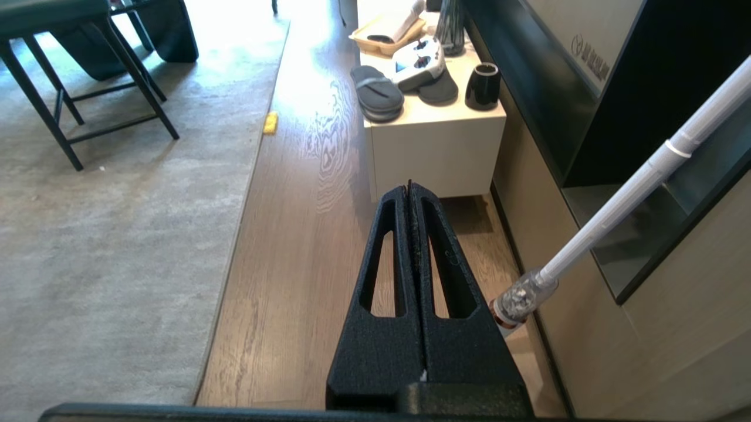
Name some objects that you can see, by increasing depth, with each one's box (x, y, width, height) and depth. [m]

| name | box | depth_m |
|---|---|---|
| white stick vacuum | [490, 56, 261, 281] | 0.793 |
| black cup | [465, 63, 35, 48] | 0.983 |
| gray slipper | [350, 66, 54, 56] | 1.004 |
| gray slipper | [417, 69, 41, 36] | 1.044 |
| white game controller | [391, 36, 54, 56] | 1.061 |
| dark glass vase | [435, 0, 30, 56] | 1.171 |
| gray rug | [0, 0, 289, 421] | 1.221 |
| wooden tray | [349, 18, 76, 39] | 1.249 |
| yellow block | [263, 112, 15, 23] | 1.720 |

